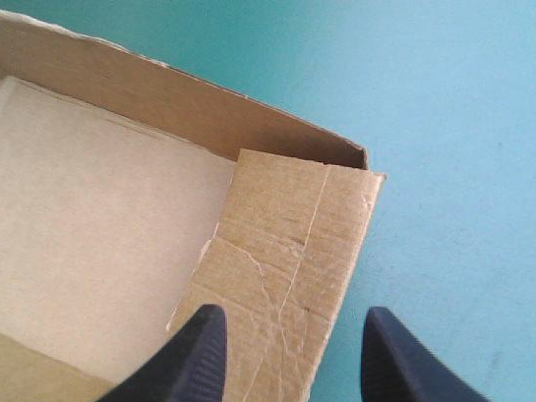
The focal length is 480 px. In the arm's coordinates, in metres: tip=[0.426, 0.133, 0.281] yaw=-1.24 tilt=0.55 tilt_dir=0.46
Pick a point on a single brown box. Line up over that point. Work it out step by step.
Single brown box: pixel (102, 236)
Going straight down, the gripper lands at: (305, 324)
Gap right in the image ≈ -0.144 m
Gap up in the image ≈ 0.052 m
Image right, in the arm's axes = (cos(yaw), sin(yaw)) = (cos(-1.24), sin(-1.24)) = (0.325, -0.946)
Image up, in the arm's axes = (-sin(yaw), cos(yaw)) = (0.946, 0.325)
Move = gap right × image right + gap up × image up = -0.144 × (0.325, -0.946) + 0.052 × (0.946, 0.325) = (0.002, 0.153) m
New position = tip + move = (0.426, 0.133) + (0.002, 0.153) = (0.428, 0.286) m
Distance to move = √(0.002² + 0.153²) = 0.153 m
Lined up already (within 0.02 m)? 0.153 ≥ 0.02, so no
